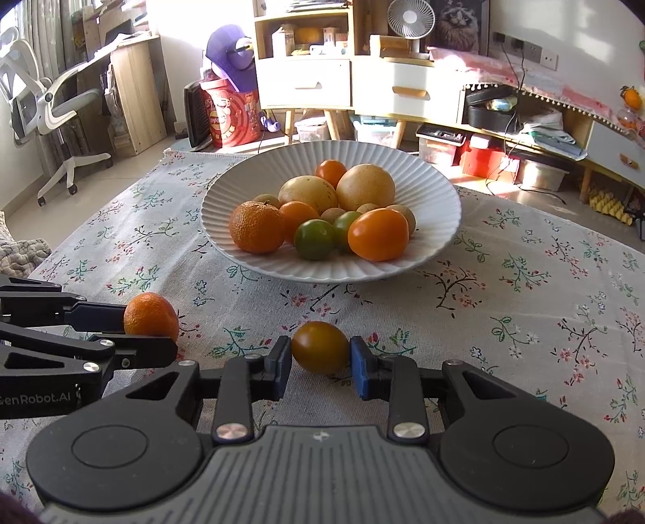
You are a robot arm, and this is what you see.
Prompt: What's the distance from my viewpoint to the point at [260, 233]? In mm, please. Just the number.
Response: 178

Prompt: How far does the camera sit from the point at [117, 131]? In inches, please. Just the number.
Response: 53.3

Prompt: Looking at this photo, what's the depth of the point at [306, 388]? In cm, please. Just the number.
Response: 15.6

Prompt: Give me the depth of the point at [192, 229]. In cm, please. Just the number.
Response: 26.6

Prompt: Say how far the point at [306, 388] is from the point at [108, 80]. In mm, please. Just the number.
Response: 1836

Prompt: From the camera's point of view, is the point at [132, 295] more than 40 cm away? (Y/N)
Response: N

